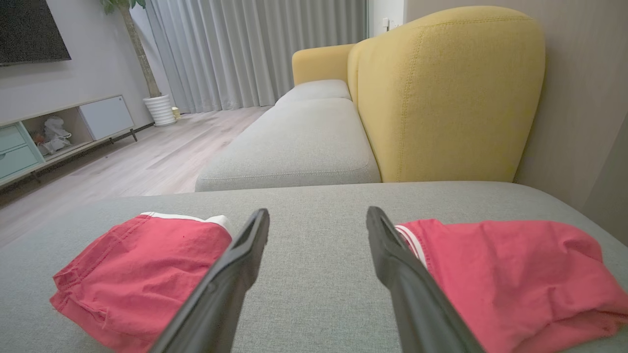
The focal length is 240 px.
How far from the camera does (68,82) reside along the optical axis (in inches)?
88.35

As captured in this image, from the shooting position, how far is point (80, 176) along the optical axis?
73.04 inches

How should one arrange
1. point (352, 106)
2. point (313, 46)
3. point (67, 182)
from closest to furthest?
point (352, 106) → point (67, 182) → point (313, 46)

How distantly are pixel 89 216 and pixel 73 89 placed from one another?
282.6 centimetres

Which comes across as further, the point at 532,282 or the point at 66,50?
the point at 66,50

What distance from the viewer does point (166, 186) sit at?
1.506m

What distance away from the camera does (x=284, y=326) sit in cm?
24.4

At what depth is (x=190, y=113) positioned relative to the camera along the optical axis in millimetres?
3921

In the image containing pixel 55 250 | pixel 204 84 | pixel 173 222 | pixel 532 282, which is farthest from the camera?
pixel 204 84

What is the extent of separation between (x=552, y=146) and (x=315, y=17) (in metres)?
3.556

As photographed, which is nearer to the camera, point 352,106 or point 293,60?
point 352,106

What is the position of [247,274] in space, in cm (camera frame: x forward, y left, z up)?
(8.6, 2.4, -2.8)

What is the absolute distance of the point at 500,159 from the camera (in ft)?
1.796

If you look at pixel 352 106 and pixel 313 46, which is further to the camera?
pixel 313 46

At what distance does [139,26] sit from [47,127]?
2008 millimetres

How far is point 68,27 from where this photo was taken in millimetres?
2223

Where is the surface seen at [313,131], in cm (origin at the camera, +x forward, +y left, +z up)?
(88.8, 0.2, 23.6)

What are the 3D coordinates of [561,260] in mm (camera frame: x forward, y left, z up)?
(232, -248, -65)

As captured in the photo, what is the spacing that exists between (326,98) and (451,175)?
125.6 cm

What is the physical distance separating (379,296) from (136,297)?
9.94 inches

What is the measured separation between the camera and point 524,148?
1.798ft

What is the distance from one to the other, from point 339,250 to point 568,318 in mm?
232

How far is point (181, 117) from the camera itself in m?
3.692
